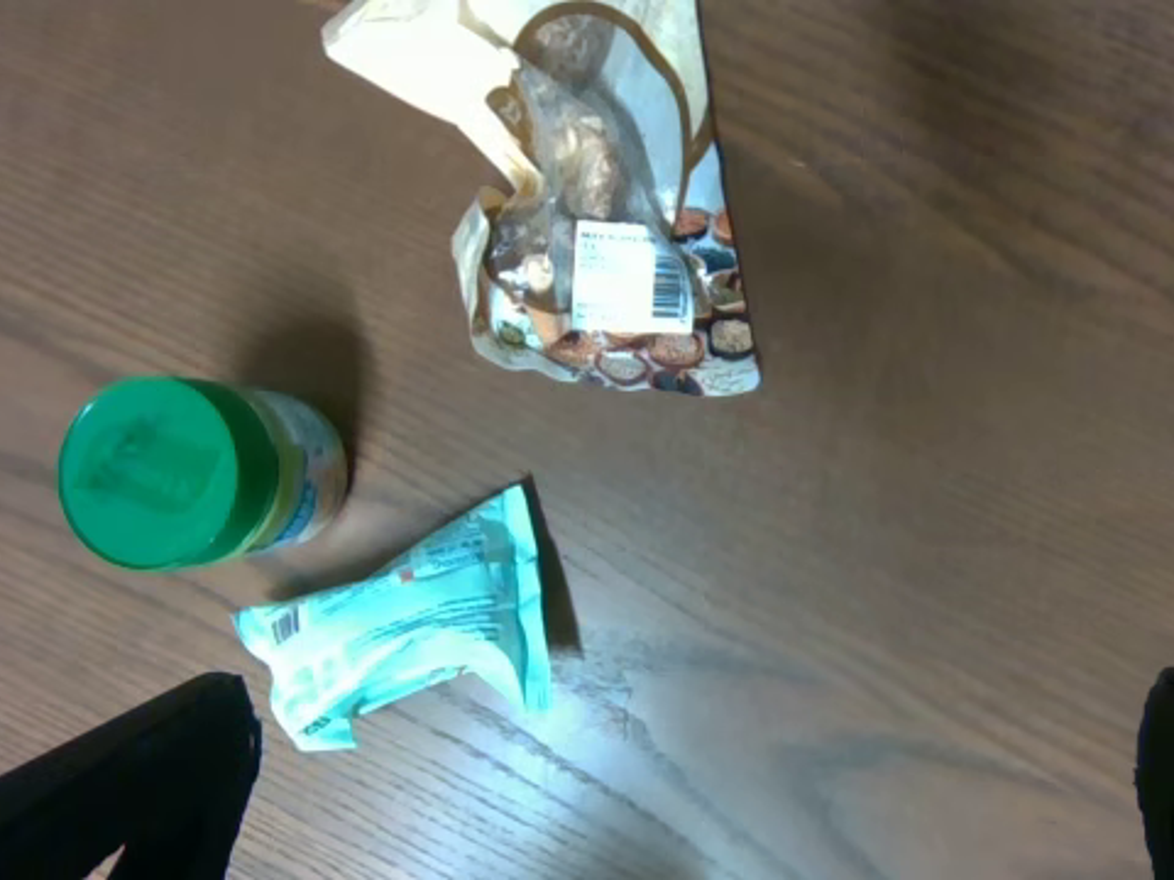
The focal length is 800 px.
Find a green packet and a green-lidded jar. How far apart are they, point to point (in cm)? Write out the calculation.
Green packet: at (439, 619), depth ≈ 28.9 cm
Green-lidded jar: at (204, 465), depth ≈ 25.9 cm
Offset in the image plane ≈ 9.0 cm
Depth offset = 28.9 - 25.9 = 3.0 cm
Total distance = √(offset in the image plane² + depth offset²) = √(9.0² + 3.0²) = 9.5 cm
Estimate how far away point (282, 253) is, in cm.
34.8
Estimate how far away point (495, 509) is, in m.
0.321
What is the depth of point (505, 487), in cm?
33.4
